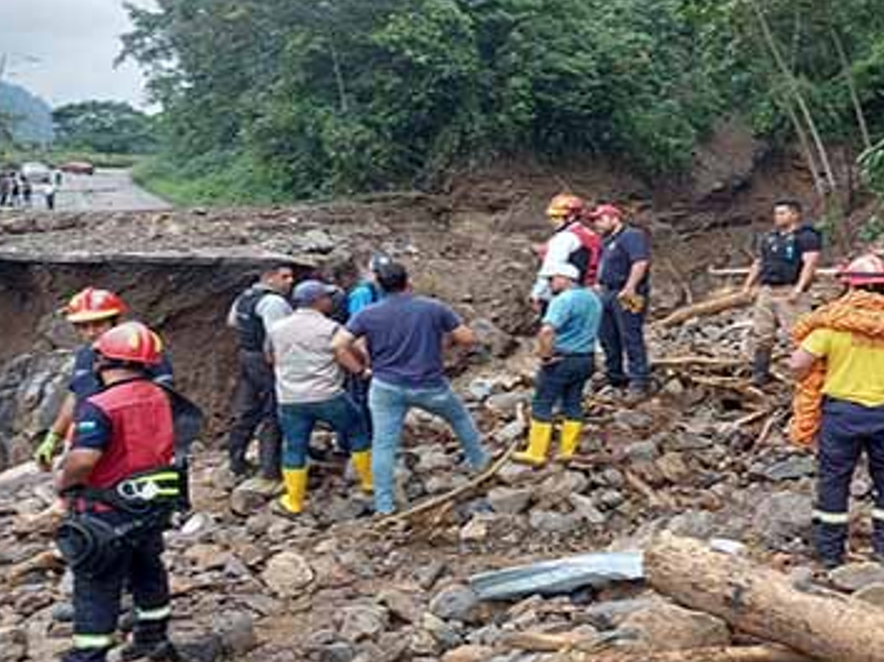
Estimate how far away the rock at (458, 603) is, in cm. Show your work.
Endpoints: (429, 606), (482, 606)
Real size ≈ 26.4 cm
Size in the image = 482 − 429 = 53 px
Focal length ≈ 1000 px
Depth = focal length × real size / size in the image = 1000 × 26.4 / 53 = 498.1 cm
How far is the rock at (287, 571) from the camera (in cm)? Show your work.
Endpoints: (259, 575), (314, 575)
Real size ≈ 31.7 cm
Size in the image = 314 − 259 = 55 px
Depth = focal length × real size / size in the image = 1000 × 31.7 / 55 = 576.4 cm
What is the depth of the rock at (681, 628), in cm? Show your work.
Endpoints: (618, 630), (730, 630)
Real size ≈ 39.5 cm
Size in the image = 730 − 618 = 112 px
Depth = focal length × real size / size in the image = 1000 × 39.5 / 112 = 352.7 cm
